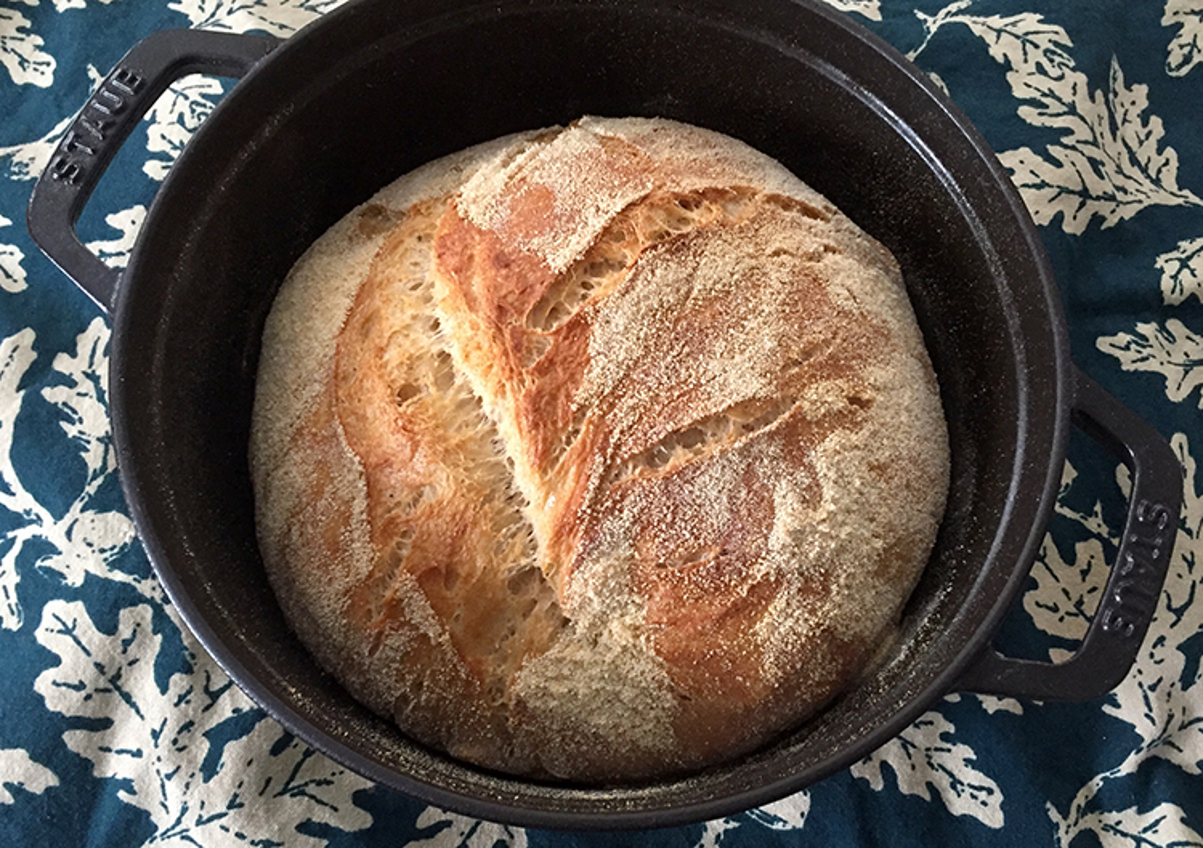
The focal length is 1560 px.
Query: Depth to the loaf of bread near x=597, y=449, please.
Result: 441 mm
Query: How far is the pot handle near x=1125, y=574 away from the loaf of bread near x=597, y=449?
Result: 152 mm
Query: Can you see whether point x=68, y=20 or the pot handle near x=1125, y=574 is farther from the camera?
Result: point x=68, y=20
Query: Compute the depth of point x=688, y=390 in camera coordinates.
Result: 447 mm
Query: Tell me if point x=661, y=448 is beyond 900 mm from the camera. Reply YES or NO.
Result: NO
